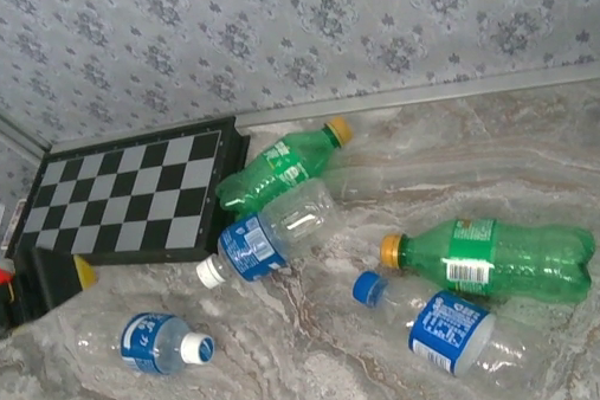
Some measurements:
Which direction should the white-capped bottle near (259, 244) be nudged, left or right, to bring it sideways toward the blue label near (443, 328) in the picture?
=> right
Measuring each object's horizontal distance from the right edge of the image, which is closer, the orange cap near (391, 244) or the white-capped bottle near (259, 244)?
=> the orange cap
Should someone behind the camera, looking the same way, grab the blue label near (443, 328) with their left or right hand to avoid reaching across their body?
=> right
